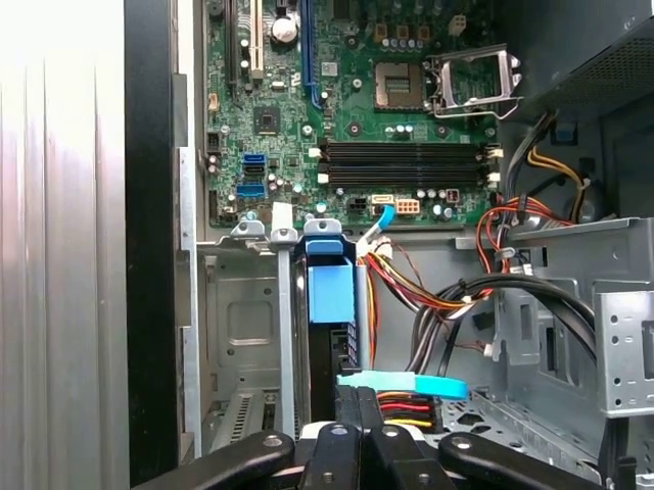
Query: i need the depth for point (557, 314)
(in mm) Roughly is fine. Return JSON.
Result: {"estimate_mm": 253}
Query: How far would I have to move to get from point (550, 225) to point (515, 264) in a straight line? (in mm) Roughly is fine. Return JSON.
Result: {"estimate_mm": 40}
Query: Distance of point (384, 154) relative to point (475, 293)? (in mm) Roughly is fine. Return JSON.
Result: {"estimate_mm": 134}
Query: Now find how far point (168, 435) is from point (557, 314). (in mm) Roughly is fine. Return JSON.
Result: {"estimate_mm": 232}
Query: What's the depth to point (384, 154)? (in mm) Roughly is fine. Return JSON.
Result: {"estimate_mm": 337}
